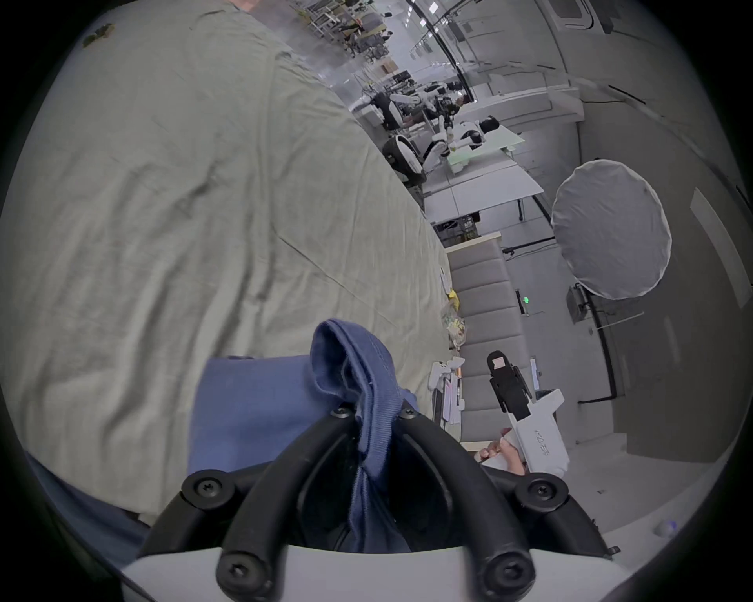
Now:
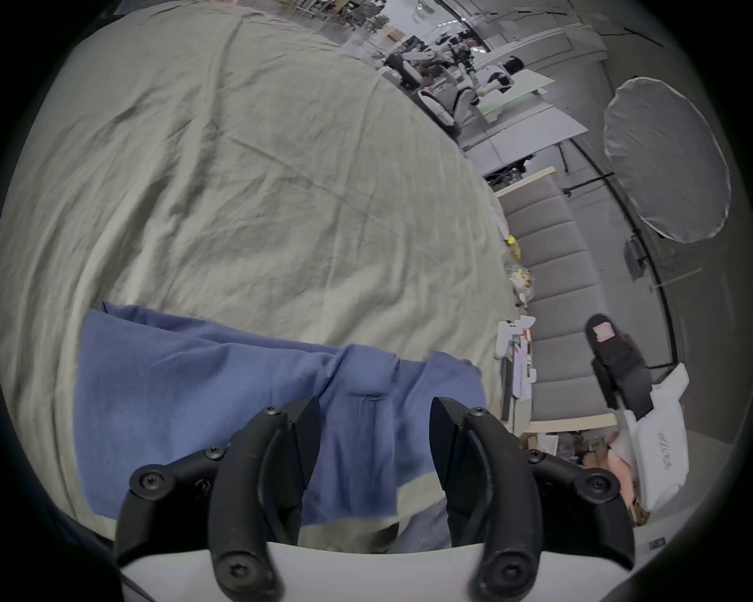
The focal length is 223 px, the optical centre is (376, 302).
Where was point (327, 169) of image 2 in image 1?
[334, 263]
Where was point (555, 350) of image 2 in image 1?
[481, 385]
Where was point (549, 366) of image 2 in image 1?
[476, 397]
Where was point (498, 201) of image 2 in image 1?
[446, 257]
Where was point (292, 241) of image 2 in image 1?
[319, 318]
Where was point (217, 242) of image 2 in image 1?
[284, 319]
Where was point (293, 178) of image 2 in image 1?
[317, 273]
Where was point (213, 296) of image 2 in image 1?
[284, 351]
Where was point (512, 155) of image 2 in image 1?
[469, 207]
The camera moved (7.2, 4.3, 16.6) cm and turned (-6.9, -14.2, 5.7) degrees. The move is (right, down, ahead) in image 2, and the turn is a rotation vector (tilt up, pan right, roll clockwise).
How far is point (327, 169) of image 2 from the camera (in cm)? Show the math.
Match in image 1: (334, 263)
Lens distortion: too large to triangulate
Depth ~ 23.5 cm
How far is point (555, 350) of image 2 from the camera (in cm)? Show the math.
Match in image 1: (481, 385)
Lens distortion: too large to triangulate
Depth ~ 64.9 cm
